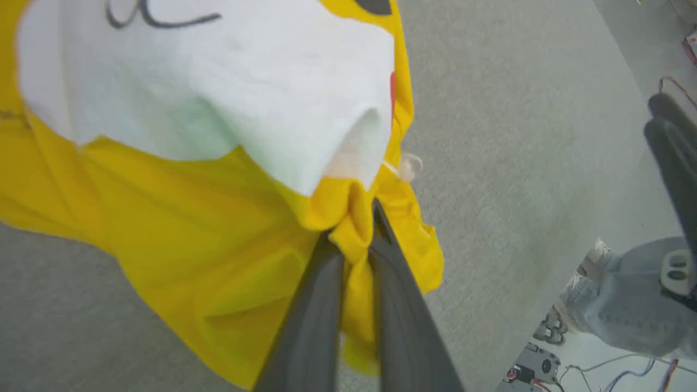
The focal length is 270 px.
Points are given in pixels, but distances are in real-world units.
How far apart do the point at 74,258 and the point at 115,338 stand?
1.58 inches

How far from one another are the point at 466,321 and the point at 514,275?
0.063 meters

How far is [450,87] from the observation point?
0.220 metres

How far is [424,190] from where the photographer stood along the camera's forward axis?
19.1 cm

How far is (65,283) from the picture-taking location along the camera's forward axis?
10.9 centimetres

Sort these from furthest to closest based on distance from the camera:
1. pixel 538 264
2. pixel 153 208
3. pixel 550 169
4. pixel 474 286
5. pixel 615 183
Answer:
pixel 615 183 > pixel 550 169 > pixel 538 264 > pixel 474 286 > pixel 153 208

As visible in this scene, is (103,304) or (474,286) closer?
(103,304)

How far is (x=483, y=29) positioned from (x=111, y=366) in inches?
14.30

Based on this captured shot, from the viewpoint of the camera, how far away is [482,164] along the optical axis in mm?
221

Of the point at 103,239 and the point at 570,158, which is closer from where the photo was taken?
the point at 103,239

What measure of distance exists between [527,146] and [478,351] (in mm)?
188

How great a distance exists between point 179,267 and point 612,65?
59.6cm

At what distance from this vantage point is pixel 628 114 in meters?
0.386

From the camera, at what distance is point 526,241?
228 mm

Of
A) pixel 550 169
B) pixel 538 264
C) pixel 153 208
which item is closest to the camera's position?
pixel 153 208

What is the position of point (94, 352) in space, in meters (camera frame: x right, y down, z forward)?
(-0.111, 0.073, 0.109)

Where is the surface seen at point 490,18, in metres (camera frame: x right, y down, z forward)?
(0.145, -0.170, 0.266)

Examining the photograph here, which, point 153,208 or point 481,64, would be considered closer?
point 153,208

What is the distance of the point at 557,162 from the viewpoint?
27.1 cm

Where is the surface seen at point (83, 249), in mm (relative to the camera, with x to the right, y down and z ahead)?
(-119, 29, 114)

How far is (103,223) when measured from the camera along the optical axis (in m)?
0.106

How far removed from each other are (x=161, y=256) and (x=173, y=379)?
2.57 inches

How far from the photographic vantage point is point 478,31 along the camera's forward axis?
252 mm
